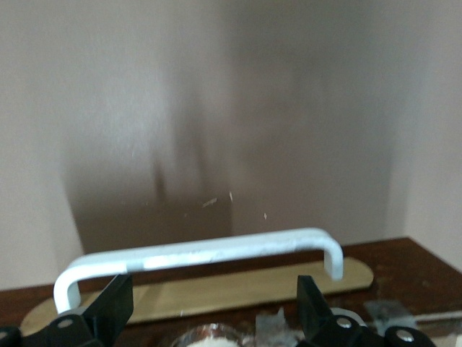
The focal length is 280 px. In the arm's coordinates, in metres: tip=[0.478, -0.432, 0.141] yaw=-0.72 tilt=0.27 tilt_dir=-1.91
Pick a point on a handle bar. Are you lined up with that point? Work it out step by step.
Handle bar: at (217, 249)
Going straight down, the gripper lands at: (209, 188)
Error right in the image ≈ 0.002 m
Error up in the image ≈ 0.020 m (as if seen from straight overhead; perspective puts the point's pixel below the landing spot)
Image right, in the arm's axes = (cos(yaw), sin(yaw)) = (cos(-0.72), sin(-0.72)) = (0.752, -0.659)
Image up, in the arm's axes = (-sin(yaw), cos(yaw)) = (0.659, 0.752)
Move = error right × image right + error up × image up = 0.002 × (0.752, -0.659) + 0.020 × (0.659, 0.752) = (0.015, 0.014) m
Target = tip + move = (0.478, -0.432) + (0.015, 0.014) = (0.493, -0.418) m
Distance to move = √(0.015² + 0.014²) = 0.021 m
Lined up (within 0.02 m)? 0.021 ≥ 0.02, so no
